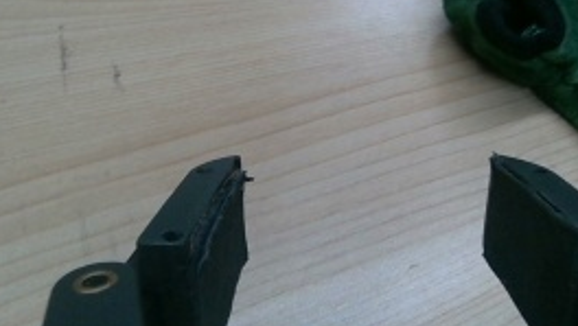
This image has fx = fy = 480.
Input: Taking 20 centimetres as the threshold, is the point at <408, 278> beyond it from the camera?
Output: no
